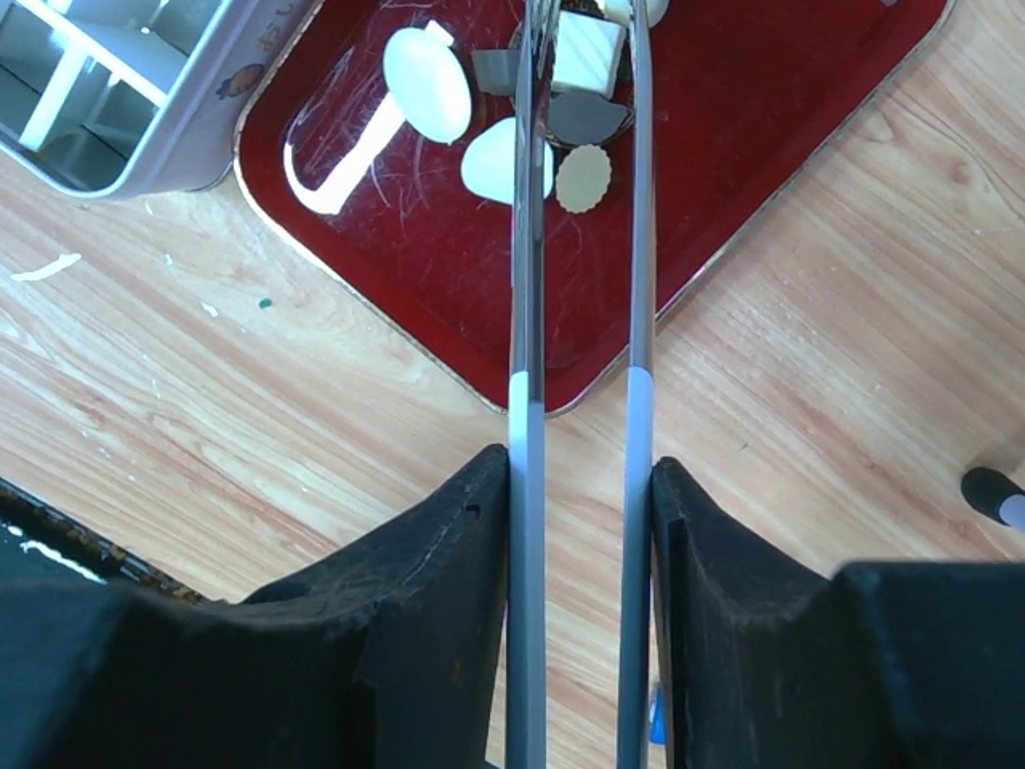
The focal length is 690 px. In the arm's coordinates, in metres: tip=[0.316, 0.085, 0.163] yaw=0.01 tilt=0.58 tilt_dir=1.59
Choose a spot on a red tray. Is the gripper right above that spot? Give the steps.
Red tray: pixel (767, 68)
Spot straight below the gripper: (599, 321)
Gap right in the picture ≈ 0.065 m
Gap up in the picture ≈ 0.097 m
Picture right, in the arm's axes = (cos(yaw), sin(yaw)) = (cos(0.01), sin(0.01)) = (1.000, 0.010)
Picture up, in the arm's axes = (-sin(yaw), cos(yaw)) = (-0.010, 1.000)
Move = gap right × picture right + gap up × picture up = 0.065 × (1.000, 0.010) + 0.097 × (-0.010, 1.000) = (0.064, 0.098) m
Goal = tip + move = (0.316, 0.085) + (0.064, 0.098) = (0.380, 0.183) m
Length of the move = √(0.064² + 0.098²) = 0.117 m
Lined up (within 0.02 m)? 0.117 ≥ 0.02, so no
